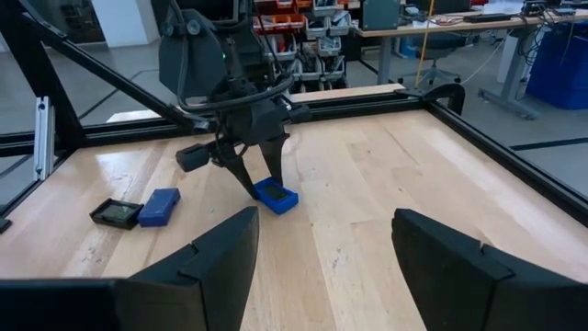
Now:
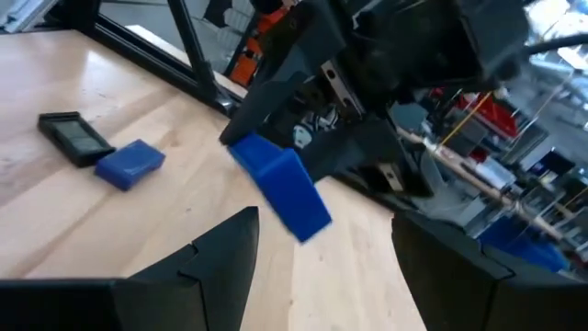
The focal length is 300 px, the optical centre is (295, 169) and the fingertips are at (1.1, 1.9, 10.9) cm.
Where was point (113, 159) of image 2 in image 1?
[145, 211]
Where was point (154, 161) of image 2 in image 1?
[171, 196]
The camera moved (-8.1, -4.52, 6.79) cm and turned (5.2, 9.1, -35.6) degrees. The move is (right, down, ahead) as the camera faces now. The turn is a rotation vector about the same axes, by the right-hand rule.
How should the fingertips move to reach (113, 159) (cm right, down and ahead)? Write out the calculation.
In image 1: (145, 211)
Lens distortion: small
Corrected for the turn = (145, 211) rotated by (-5.2, -9.1, 35.6) degrees = (78, 122)
Disparity in y = 122 − 159 = -37 px
Pixels from centre = 122 − 169 = -47 px
Depth = (focal length × move down − pixels from centre × move ahead) / disparity = (300 × (-4.52) − (-47) × 6.79) / (-37) = (-1356 − (-319.13)) / (-37) = -1036.87 / (-37) = 28.0 cm
Right of the camera ≈ -17.1 cm
Down from the camera ≈ -0.9 cm
From the fingertips = (right, down, depth) − fingertips = (-17.1, -0.9, 28.0) − (1.1, 1.9, 10.9) = (-18.2, -2.8, 17.1) cm
Would closing now pinch that exact spot? no
